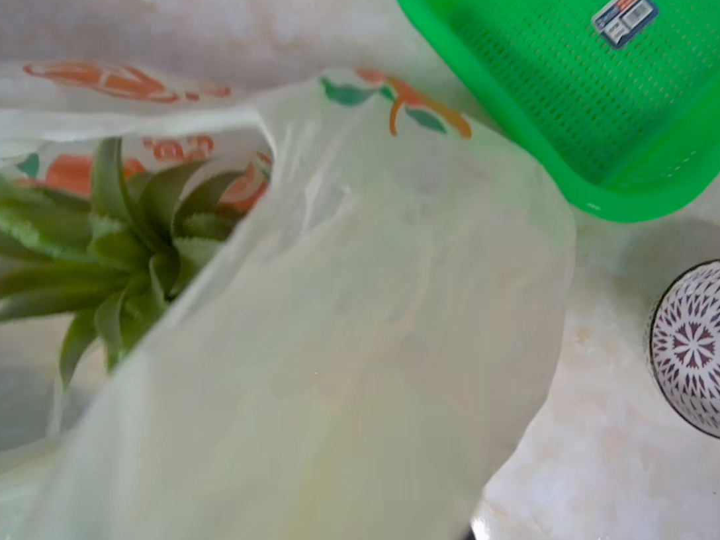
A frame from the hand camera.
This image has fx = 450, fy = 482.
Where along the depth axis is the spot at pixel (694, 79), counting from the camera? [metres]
roughly 0.340 metres
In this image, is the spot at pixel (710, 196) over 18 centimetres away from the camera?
yes
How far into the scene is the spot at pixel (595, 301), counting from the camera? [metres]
roughly 0.338 metres
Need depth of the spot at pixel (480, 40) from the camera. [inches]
roughly 14.7 inches
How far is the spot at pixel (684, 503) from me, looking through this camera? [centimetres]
roughly 31.2 centimetres
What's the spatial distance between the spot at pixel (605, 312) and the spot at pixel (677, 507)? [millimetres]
roughly 151 millimetres
